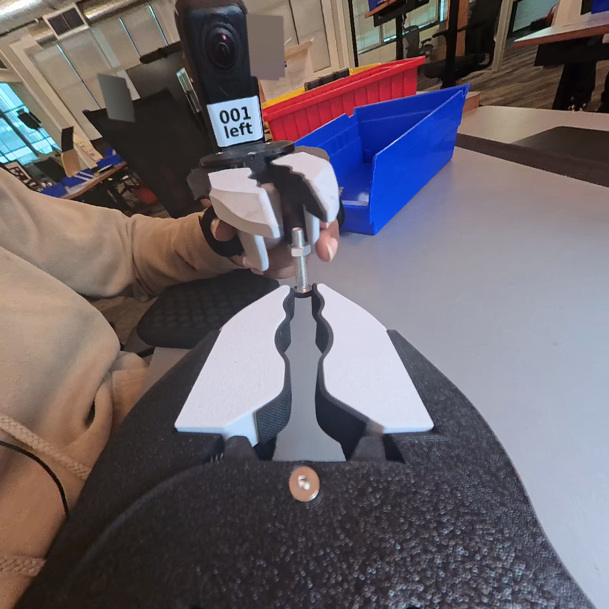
distance from camera to pixel (x=174, y=64) (inches) = 181
distance between the red bin seen at (x=346, y=95) and the small hex nut seen at (x=299, y=251) (inches) = 29
distance from camera to the small hex nut seen at (x=299, y=251) (inches) = 5
depth of the red bin seen at (x=346, y=95) (inches) = 25
distance camera to pixel (x=35, y=427) (inches) = 8
